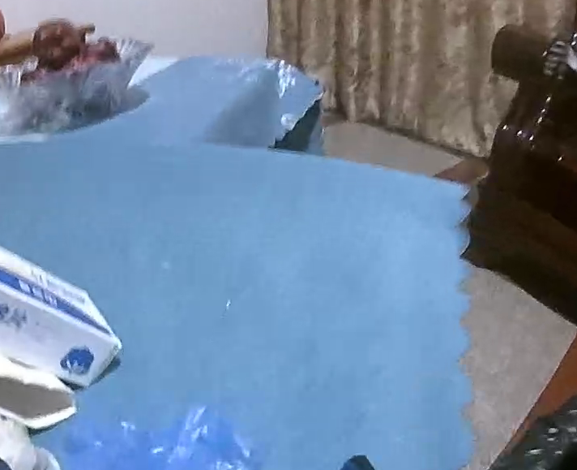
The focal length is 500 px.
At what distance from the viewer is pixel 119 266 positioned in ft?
1.091

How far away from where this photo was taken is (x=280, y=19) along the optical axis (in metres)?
2.431

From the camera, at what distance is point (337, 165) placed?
0.457 m

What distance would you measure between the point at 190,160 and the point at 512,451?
382 mm

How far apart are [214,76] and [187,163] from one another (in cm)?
46.3

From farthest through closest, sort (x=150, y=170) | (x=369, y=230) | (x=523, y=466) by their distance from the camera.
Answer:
(x=150, y=170) > (x=369, y=230) > (x=523, y=466)

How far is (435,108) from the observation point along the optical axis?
2.081m

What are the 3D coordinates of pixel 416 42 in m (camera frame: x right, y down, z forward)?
(0.587, -0.846, 2.016)

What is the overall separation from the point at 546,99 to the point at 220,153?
98.7 centimetres

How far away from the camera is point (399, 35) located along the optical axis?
6.726 ft

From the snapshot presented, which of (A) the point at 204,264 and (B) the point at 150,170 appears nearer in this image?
(A) the point at 204,264

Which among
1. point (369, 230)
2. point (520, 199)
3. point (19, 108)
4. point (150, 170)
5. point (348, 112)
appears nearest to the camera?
point (369, 230)

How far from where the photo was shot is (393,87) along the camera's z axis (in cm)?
217.2

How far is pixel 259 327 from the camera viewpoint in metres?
0.284

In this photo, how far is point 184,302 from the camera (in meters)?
0.301

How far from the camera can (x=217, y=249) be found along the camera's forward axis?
0.353 m

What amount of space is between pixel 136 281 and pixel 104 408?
10.9 cm

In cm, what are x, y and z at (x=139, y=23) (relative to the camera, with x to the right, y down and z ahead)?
(-57.7, -93.0, 194.0)

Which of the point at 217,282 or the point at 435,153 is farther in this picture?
the point at 435,153

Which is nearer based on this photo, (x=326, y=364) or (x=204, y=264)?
(x=326, y=364)

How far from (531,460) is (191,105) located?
648 millimetres

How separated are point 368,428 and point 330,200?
0.218 meters

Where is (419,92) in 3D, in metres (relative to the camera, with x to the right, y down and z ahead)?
(0.595, -0.638, 2.102)
